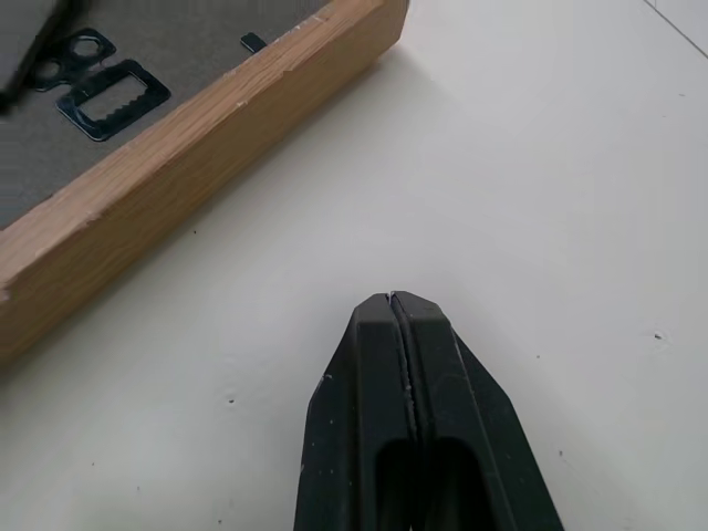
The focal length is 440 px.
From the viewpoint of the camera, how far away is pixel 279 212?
116 mm

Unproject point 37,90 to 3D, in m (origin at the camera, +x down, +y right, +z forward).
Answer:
(-0.044, -0.078, 0.109)

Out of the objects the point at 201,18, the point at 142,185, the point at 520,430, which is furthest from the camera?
the point at 201,18

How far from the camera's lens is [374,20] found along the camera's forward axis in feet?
0.392

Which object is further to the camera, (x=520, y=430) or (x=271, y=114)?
(x=271, y=114)

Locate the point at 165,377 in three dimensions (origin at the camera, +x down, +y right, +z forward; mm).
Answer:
(25, -40, 96)

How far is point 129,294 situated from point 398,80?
10.2cm

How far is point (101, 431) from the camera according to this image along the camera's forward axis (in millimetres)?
89

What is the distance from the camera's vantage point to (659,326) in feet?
0.378

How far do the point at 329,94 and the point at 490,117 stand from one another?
0.172 ft

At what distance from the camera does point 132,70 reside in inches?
4.54

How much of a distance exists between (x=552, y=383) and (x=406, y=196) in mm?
61

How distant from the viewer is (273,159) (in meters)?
0.122

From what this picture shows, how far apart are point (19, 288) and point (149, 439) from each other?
3.9 cm

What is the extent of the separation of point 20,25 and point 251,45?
59 mm

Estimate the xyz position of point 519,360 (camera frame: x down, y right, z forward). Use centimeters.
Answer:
(2.3, 4.2, 10.6)

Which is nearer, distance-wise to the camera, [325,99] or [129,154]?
[129,154]

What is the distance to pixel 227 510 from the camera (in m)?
0.088

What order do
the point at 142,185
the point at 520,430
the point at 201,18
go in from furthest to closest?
1. the point at 201,18
2. the point at 142,185
3. the point at 520,430

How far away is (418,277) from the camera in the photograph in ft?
0.373

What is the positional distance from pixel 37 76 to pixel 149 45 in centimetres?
2.9

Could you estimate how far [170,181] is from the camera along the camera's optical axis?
96 mm

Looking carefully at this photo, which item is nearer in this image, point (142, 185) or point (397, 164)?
point (142, 185)
